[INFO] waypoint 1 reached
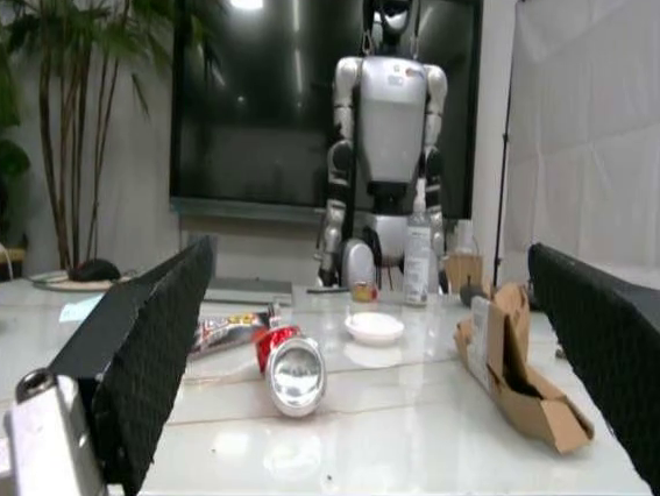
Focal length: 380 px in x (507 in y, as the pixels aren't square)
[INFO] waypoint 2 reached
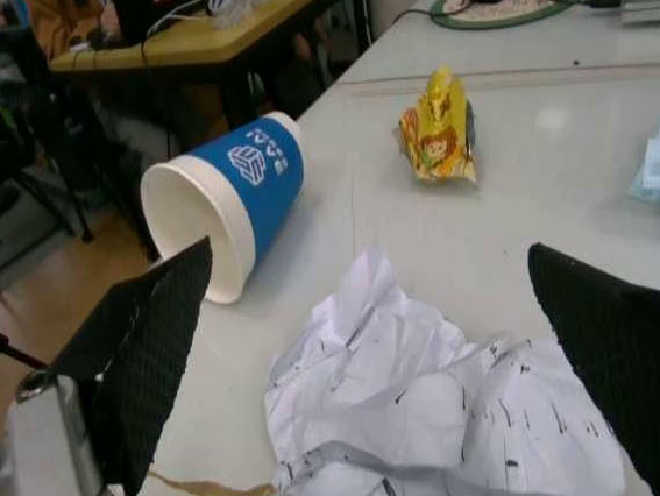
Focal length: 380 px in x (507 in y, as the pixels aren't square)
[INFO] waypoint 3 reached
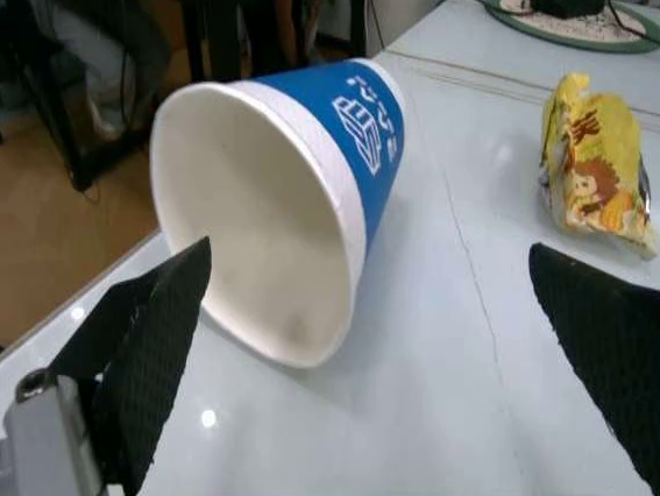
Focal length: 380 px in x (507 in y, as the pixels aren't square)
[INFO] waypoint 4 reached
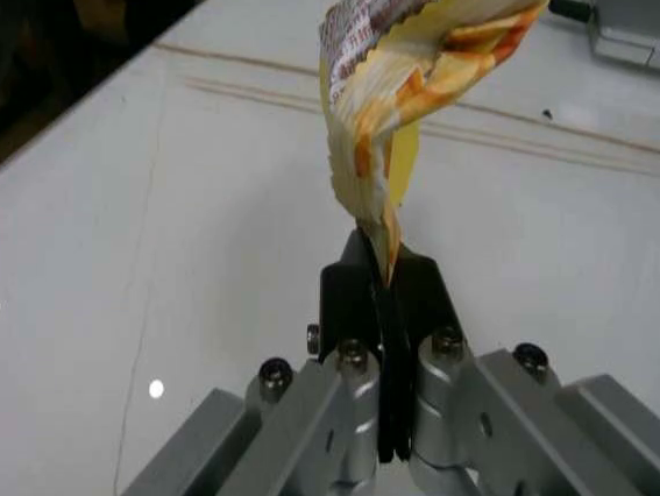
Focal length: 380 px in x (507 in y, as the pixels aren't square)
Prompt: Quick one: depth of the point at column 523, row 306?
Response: 0.15 m

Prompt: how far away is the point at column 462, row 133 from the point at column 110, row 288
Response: 0.18 m

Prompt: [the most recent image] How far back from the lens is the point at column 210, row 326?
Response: 0.14 m

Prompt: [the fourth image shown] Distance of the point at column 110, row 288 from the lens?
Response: 0.15 m

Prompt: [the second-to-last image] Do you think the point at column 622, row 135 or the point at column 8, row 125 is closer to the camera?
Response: the point at column 622, row 135

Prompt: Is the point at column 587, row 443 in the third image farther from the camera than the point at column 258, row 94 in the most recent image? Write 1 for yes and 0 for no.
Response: 0

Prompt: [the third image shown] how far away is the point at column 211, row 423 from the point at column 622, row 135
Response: 0.24 m

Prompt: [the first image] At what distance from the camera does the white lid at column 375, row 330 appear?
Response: 0.56 m

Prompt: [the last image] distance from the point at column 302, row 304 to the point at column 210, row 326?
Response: 0.03 m

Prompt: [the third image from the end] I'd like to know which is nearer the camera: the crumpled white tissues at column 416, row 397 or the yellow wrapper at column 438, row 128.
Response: the crumpled white tissues

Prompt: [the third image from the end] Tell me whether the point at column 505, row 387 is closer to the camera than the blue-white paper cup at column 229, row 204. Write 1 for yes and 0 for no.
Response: 1

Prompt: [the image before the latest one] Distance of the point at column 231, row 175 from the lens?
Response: 0.15 m

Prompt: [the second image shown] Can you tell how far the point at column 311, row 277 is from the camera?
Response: 0.25 m

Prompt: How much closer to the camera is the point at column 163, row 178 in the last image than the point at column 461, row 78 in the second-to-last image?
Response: 0.14 m

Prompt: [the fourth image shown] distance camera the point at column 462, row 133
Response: 0.21 m

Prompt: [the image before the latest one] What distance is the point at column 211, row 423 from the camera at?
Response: 0.13 m

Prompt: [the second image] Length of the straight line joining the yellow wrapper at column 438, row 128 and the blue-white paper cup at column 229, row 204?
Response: 0.17 m

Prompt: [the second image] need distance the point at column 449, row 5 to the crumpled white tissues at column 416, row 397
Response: 0.54 m

